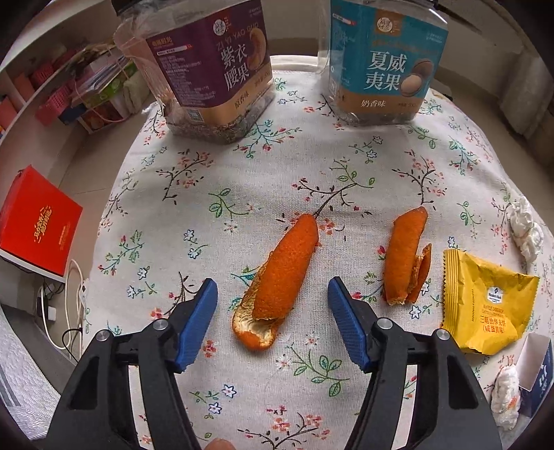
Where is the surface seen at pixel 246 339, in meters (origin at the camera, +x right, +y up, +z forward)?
(-0.014, -0.060, 0.105)

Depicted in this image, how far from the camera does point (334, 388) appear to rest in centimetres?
9.6

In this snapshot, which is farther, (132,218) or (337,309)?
(132,218)

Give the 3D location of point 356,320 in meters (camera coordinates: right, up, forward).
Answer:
(0.034, -0.038, 0.077)

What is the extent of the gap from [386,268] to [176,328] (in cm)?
11.5

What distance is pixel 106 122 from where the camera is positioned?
2.225 feet

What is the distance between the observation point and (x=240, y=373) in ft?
0.347

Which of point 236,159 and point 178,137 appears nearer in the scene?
point 236,159

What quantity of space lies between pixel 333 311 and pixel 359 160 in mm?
114

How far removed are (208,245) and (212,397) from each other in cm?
10.3

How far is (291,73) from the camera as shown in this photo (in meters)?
0.205

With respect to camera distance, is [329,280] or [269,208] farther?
[269,208]

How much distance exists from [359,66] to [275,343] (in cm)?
19.4

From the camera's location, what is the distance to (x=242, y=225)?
0.467 feet

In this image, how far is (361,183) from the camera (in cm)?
14.4

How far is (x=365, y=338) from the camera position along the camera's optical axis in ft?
0.222

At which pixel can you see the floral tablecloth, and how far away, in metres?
[277,166], 0.156 metres

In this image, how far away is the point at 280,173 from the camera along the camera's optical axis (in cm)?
15.3
